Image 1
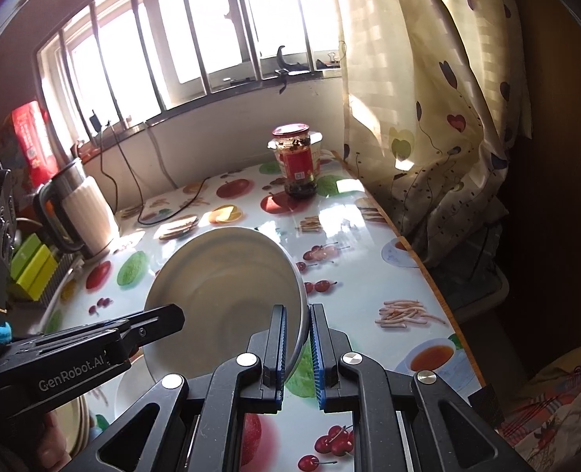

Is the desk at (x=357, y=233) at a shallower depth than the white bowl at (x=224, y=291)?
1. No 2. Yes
1

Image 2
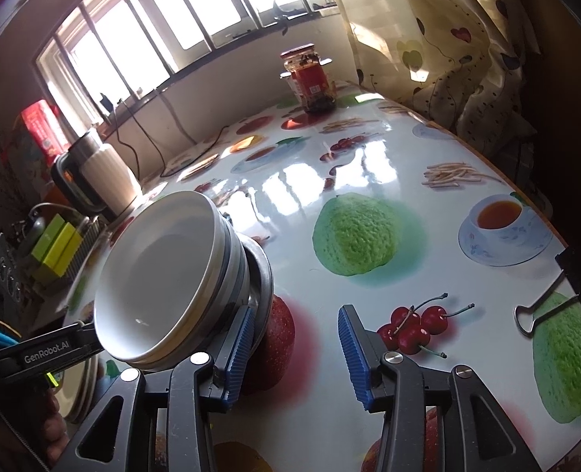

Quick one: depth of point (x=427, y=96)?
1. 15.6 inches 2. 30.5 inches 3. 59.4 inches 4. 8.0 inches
1

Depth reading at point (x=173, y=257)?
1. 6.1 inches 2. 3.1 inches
1

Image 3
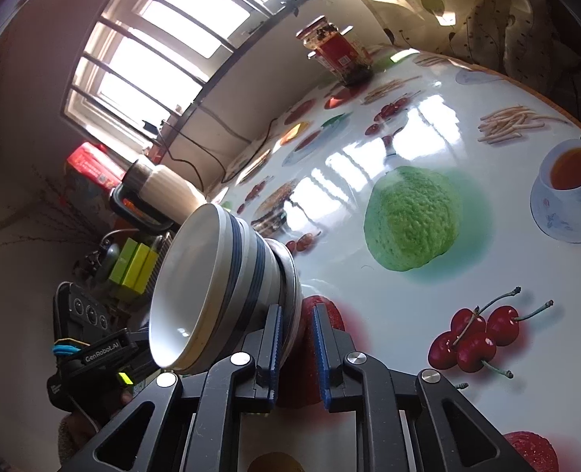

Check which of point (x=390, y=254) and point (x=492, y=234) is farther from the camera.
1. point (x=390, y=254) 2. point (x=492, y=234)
1

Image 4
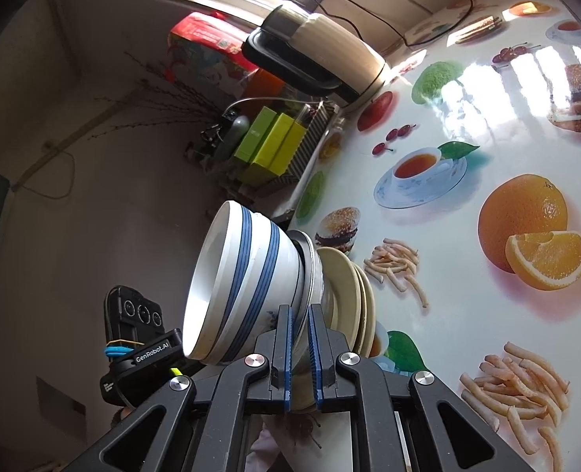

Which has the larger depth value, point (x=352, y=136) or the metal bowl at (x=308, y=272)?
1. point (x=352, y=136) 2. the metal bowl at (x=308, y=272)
1

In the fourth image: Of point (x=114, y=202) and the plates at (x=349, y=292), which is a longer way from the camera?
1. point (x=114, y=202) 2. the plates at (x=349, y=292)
1

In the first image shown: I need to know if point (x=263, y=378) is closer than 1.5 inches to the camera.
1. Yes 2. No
2

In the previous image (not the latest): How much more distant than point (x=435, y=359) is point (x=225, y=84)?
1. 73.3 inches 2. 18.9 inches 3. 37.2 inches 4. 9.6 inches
2

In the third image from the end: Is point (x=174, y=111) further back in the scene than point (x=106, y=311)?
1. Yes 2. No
1

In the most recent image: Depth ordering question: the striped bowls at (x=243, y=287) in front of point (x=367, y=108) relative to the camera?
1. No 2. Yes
2

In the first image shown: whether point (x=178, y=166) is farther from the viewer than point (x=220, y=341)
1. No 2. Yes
2

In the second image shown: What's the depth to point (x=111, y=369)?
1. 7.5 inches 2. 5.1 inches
1

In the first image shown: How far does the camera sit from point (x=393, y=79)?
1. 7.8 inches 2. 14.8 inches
2

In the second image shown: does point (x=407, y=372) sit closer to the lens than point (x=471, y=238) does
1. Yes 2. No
1

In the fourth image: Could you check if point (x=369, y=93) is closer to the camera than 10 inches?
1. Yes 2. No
2

